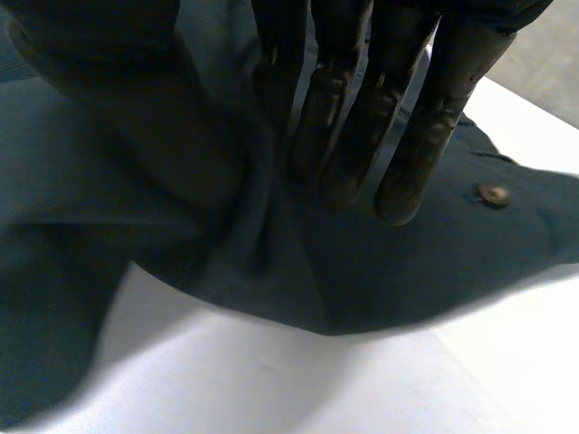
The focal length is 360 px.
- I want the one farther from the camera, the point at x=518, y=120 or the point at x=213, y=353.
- It would be the point at x=518, y=120.
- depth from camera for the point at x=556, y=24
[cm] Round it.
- Estimated at 52 cm.
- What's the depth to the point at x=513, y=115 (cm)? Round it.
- That's 50 cm.
